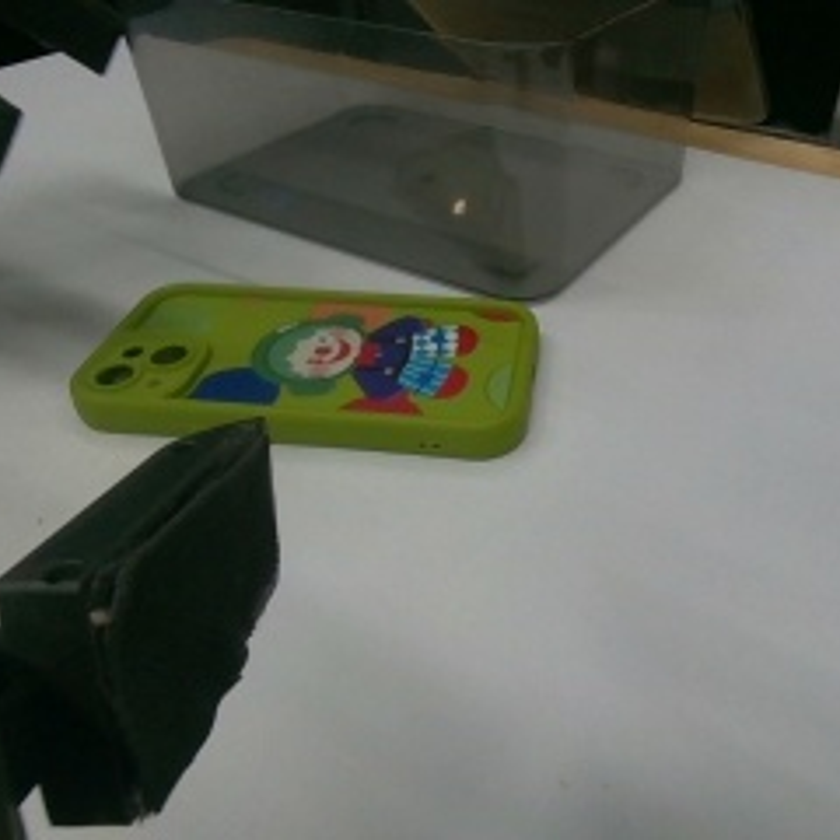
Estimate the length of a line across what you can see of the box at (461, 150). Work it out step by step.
True span ≈ 25.1 cm
Endpoints: (162, 150), (680, 150)
Span in the image = 680 - 162 = 518 px
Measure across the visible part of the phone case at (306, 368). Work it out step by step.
True span ≈ 15.0 cm
Endpoints: (94, 356), (531, 381)
Span in the image = √((531 - 94)² + (381 - 356)²) = 438 px
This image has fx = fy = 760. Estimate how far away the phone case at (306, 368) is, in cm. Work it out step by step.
Distance from the camera = focal length × true span / span in the image = 760 × 15.0 / 438 = 26.0 cm
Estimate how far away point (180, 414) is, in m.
0.24
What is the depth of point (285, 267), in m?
0.33
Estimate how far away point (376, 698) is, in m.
0.18
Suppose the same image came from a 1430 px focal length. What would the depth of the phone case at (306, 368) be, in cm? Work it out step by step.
Distance from the camera = focal length × true span / span in the image = 1430 × 15.0 / 438 = 49.0 cm
